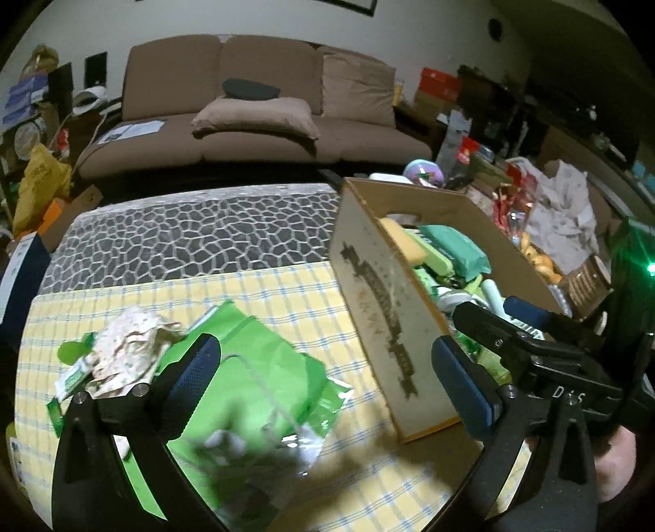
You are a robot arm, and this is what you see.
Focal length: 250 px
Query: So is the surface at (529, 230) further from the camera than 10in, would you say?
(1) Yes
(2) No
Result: 1
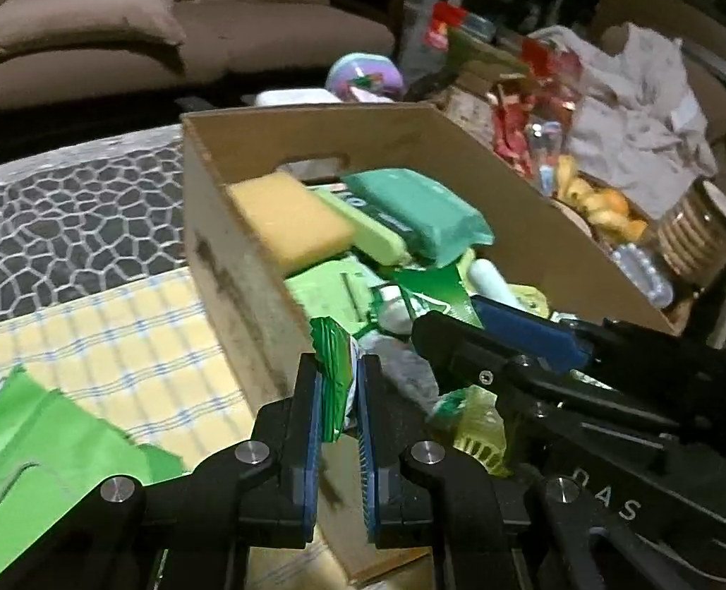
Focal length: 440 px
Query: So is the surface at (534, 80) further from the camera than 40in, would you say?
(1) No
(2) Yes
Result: 1
